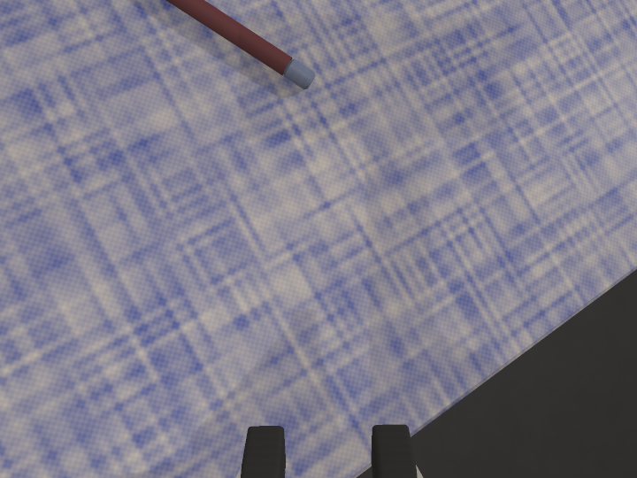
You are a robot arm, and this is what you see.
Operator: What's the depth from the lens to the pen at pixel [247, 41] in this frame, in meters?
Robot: Roughly 0.197 m.
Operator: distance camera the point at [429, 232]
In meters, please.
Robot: Roughly 0.210 m.
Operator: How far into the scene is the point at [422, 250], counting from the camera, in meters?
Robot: Roughly 0.208 m.
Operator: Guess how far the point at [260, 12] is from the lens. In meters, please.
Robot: Roughly 0.208 m.
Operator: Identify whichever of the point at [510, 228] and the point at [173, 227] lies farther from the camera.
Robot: The point at [510, 228].
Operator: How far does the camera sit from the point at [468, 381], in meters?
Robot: Roughly 0.203 m.
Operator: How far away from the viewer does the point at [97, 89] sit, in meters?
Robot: Roughly 0.187 m.
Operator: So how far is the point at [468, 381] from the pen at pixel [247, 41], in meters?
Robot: Roughly 0.152 m.
